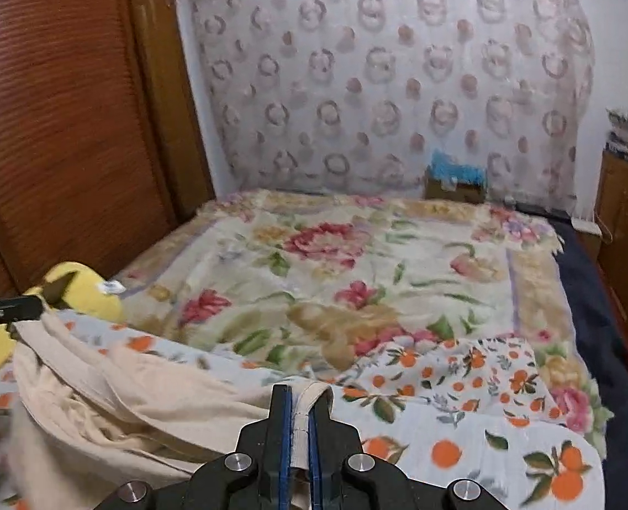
I'd like the distance from the camera to the point at (420, 328).
64.2 centimeters.
From this vantage point, how far off is the point at (314, 128)?
That's 191.4 centimeters.
What's the depth of the point at (128, 110) in this frame?
104.3 centimeters.
